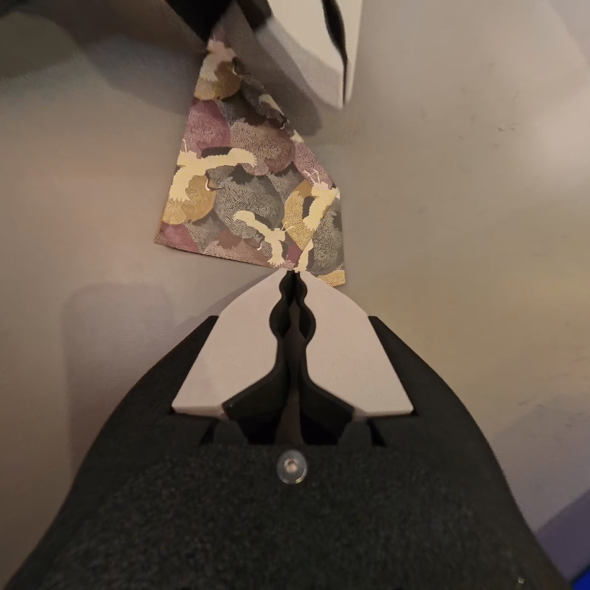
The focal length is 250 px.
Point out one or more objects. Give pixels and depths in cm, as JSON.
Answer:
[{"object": "folded paper", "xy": [255, 204], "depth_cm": 14.9}]

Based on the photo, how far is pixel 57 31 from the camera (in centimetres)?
14.8

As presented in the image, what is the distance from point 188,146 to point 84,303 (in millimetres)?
106

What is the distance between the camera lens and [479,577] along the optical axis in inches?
1.47

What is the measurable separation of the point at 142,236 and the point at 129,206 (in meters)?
0.019

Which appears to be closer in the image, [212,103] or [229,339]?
[229,339]

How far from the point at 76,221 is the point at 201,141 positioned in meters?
0.083

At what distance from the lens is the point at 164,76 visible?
154 mm

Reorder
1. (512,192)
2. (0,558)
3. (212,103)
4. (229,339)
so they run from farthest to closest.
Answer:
(512,192), (212,103), (0,558), (229,339)

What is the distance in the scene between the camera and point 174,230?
0.460 feet

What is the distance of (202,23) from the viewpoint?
113 millimetres

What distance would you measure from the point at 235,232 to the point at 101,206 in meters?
0.074

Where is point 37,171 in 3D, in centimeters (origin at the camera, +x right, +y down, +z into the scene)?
(-14.0, -6.7, 13.5)

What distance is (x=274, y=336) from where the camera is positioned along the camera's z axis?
86 millimetres

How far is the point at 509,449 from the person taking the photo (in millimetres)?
147

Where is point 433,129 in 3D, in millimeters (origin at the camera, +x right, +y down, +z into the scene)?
(98, -117, 176)

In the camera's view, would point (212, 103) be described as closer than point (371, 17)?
Yes

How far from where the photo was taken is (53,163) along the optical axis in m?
0.136
